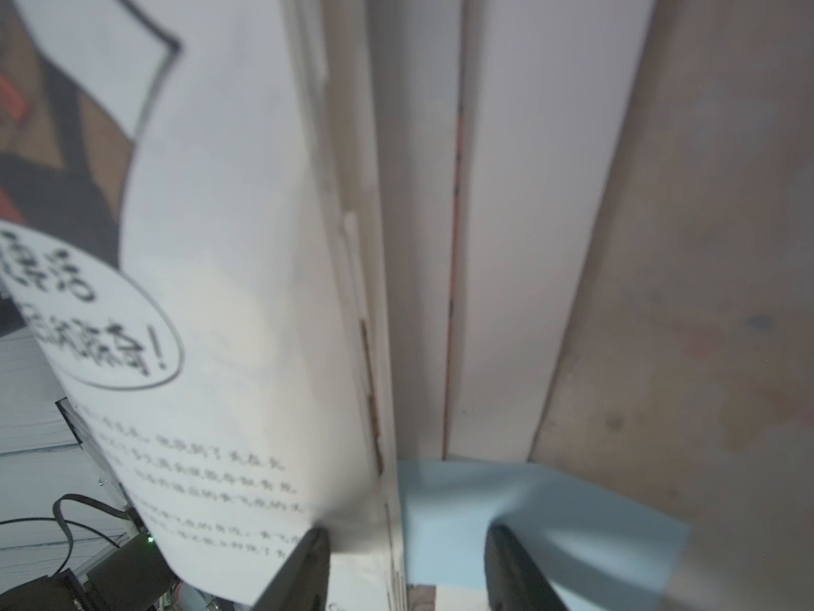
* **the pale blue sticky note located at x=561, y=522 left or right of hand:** right
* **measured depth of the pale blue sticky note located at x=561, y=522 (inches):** 3
